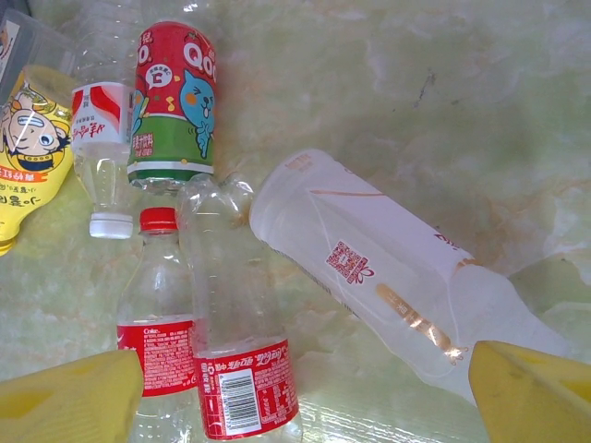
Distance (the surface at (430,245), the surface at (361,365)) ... 107 mm.
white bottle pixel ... (388,277)
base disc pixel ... Can't see any base disc.
